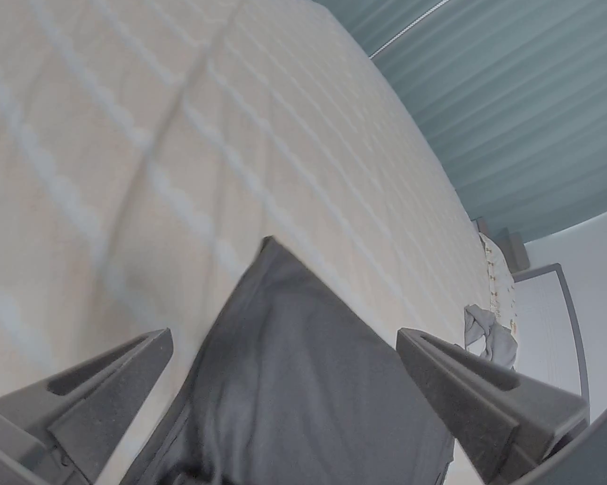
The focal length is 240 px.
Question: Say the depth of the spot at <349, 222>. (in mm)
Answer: 344

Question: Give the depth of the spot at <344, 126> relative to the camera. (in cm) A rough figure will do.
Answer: 43

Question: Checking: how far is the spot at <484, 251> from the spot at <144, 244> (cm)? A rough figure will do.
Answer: 166

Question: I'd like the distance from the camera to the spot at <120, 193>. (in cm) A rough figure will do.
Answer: 15

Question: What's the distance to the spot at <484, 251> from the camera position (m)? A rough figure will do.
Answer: 1.29

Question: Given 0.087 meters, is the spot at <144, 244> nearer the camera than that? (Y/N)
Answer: N

